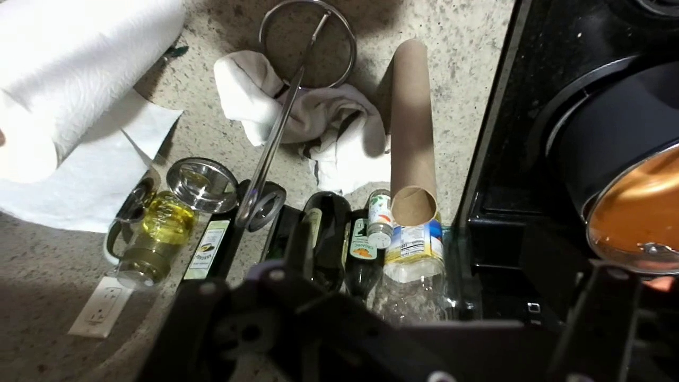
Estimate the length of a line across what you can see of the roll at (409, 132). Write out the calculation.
Real span ≈ 4.0 cm
Edges: (391, 133), (432, 132)
Span in pixels = √((432 - 391)² + (133 - 132)²) = 41 px
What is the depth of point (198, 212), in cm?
79.2
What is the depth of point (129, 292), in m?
0.698
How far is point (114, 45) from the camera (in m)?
0.387
